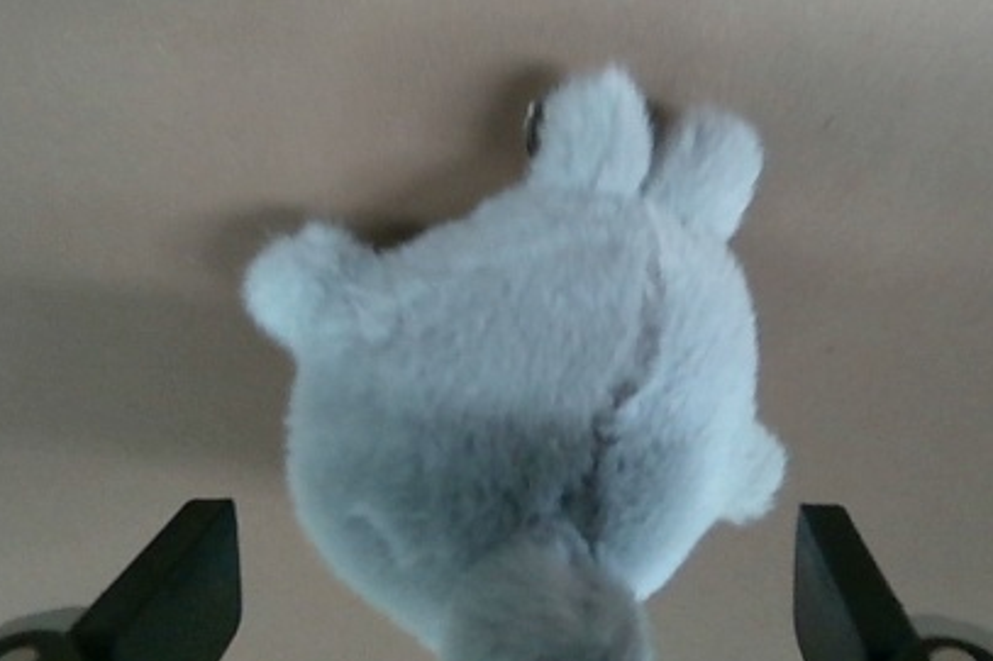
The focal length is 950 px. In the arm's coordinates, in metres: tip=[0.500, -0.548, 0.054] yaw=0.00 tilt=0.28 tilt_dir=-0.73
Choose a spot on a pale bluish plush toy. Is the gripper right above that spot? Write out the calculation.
Pale bluish plush toy: pixel (523, 423)
Going straight down, the gripper lands at: (516, 558)
Gap right in the picture: about 0.003 m
Gap up in the picture: about 0.024 m
Picture right, in the arm's axes = (cos(yaw), sin(yaw)) = (cos(0.00), sin(0.00)) = (1.000, 0.000)
Picture up, in the arm's axes = (-sin(yaw), cos(yaw)) = (0.000, 1.000)
Move = gap right * picture right + gap up * picture up = 0.003 * (1.000, 0.000) + 0.024 * (0.000, 1.000) = (0.003, 0.024) m
Target = tip + move = (0.500, -0.548) + (0.003, 0.024) = (0.503, -0.524) m
Distance to move = sqrt(0.003^2 + 0.024^2) = 0.024 m
Lined up (within 0.02 m)? 0.024 >= 0.02, so no
